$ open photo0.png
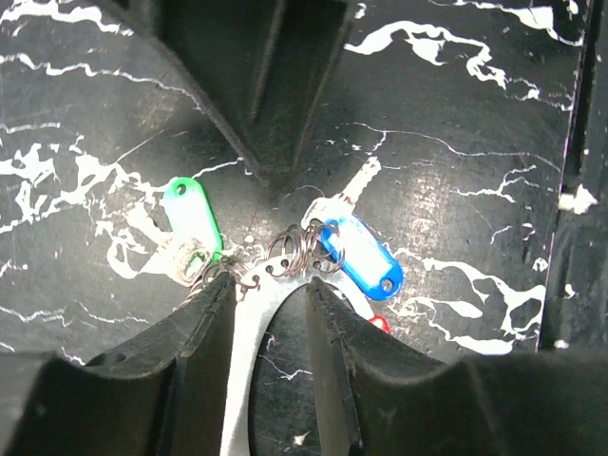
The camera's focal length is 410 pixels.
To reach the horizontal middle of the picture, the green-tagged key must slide right.
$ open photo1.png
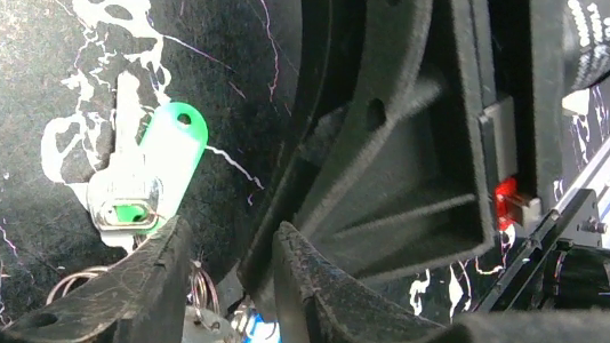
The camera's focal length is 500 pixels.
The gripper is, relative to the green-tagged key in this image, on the right.
